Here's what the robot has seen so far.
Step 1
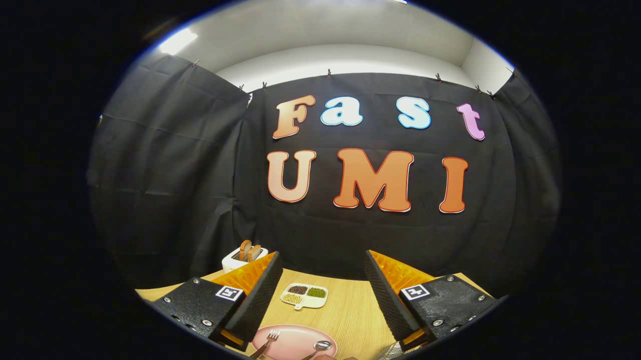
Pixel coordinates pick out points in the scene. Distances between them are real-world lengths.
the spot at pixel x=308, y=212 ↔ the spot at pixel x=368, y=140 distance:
51.3 centimeters.
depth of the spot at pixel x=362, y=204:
74.7 centimeters.
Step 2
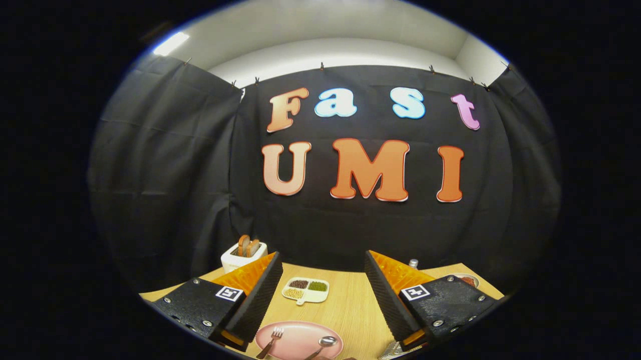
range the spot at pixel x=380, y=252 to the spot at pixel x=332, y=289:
33.6 centimeters.
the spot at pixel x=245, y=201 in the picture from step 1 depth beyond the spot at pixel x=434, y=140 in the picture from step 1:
30.2 centimeters.
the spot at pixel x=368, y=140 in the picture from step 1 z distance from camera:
75.0 centimeters.
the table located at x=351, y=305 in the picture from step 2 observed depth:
39.2 centimeters.
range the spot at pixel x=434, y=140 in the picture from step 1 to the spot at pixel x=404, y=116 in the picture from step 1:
20.6 centimeters.
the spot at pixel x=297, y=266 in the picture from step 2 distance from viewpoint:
69.5 centimeters.
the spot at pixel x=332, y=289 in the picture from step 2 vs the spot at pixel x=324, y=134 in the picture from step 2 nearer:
The spot at pixel x=332, y=289 in the picture from step 2.
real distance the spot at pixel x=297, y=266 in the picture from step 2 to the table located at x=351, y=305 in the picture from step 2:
36.9 centimeters.
